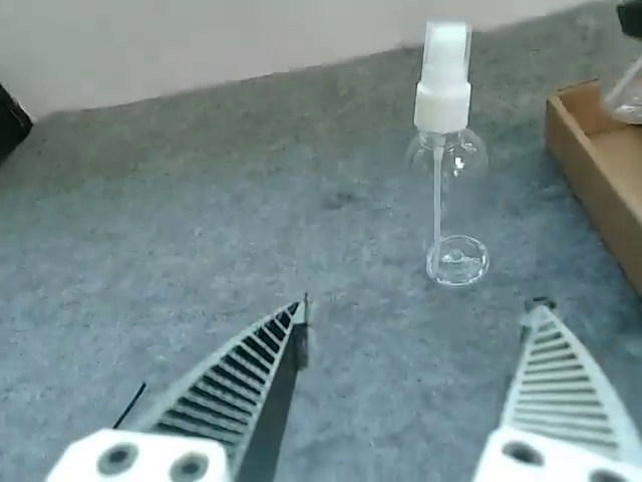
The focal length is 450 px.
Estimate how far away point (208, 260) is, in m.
0.336
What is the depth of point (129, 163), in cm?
44.9
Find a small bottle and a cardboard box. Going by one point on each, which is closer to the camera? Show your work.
Small bottle: pixel (446, 151), depth ~ 20.2 cm
Cardboard box: pixel (607, 181), depth ~ 23.6 cm
Compare the depths: 20.2 < 23.6
Closer: small bottle
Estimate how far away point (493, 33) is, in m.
0.416
